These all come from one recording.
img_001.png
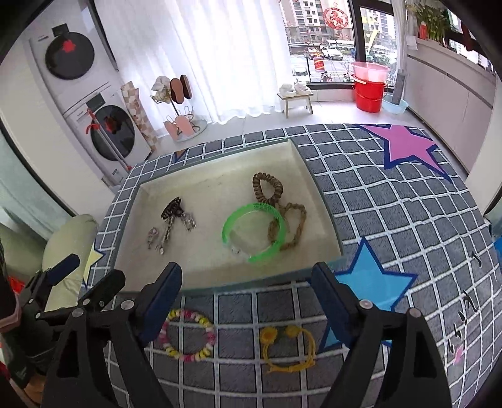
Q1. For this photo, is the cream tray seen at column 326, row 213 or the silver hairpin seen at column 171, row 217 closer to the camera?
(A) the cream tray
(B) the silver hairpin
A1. A

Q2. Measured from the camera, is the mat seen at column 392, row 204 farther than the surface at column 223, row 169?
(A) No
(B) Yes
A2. A

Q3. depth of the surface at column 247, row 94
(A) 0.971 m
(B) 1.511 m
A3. B

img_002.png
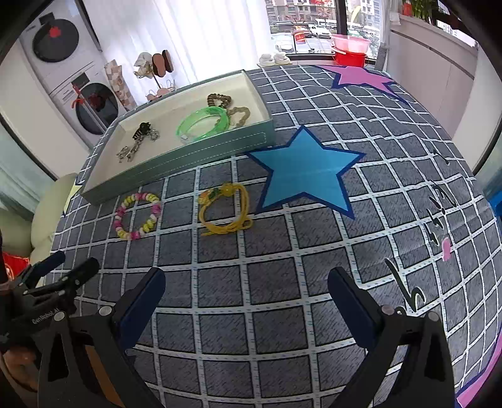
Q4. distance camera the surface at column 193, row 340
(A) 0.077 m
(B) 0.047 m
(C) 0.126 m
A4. C

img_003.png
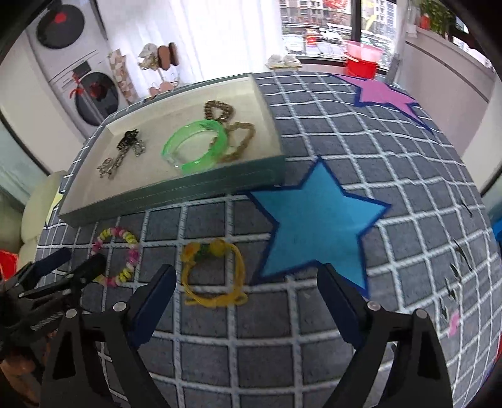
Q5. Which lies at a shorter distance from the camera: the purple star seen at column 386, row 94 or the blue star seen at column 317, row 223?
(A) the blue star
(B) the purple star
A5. A

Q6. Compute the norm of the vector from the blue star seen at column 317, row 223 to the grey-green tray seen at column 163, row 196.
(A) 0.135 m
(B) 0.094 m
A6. A

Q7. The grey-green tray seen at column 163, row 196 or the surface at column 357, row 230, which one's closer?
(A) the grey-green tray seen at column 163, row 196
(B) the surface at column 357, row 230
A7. B

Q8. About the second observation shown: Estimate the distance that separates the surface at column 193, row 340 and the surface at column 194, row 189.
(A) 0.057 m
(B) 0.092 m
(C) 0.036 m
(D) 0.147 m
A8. D

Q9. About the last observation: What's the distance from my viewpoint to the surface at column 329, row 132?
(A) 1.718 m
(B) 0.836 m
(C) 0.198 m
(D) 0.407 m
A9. C

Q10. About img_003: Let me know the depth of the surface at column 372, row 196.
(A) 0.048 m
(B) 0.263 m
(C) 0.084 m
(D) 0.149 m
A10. D

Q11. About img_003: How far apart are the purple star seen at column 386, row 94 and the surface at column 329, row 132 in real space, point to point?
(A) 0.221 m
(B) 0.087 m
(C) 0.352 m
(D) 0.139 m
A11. A

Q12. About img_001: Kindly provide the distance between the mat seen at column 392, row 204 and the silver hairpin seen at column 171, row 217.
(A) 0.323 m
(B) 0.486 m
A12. A

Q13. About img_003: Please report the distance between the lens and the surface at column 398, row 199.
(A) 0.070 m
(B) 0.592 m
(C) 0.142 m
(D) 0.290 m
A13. C

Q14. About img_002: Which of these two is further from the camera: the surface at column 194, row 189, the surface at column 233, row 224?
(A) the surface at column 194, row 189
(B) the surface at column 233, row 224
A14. A

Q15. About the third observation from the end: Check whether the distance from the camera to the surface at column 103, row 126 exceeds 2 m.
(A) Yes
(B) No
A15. B

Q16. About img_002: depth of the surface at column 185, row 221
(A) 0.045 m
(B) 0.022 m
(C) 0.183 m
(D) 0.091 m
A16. C

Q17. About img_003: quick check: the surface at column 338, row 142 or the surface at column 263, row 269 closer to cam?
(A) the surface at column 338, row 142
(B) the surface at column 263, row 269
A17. B

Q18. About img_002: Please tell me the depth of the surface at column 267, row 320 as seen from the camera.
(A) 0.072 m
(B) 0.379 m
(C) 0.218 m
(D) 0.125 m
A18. D

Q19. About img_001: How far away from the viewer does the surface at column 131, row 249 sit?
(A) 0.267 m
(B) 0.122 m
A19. A

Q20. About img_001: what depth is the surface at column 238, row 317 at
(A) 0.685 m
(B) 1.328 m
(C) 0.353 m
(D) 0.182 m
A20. D

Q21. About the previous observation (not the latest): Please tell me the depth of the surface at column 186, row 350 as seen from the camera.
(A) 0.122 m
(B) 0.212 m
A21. A

